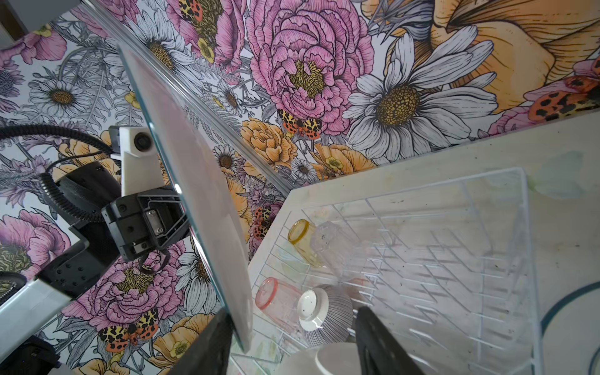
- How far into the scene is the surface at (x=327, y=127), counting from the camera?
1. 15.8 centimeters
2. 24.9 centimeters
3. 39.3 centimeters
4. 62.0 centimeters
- 4
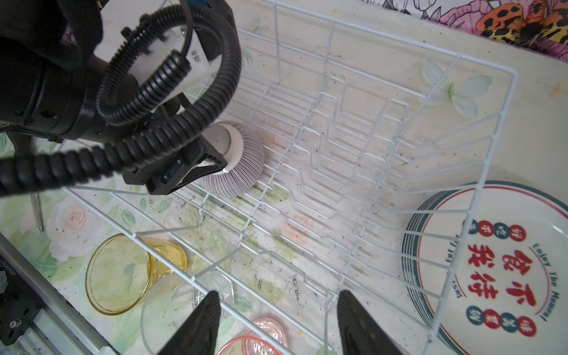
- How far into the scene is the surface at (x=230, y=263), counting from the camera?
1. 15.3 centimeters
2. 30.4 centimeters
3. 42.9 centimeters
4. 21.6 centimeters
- 2
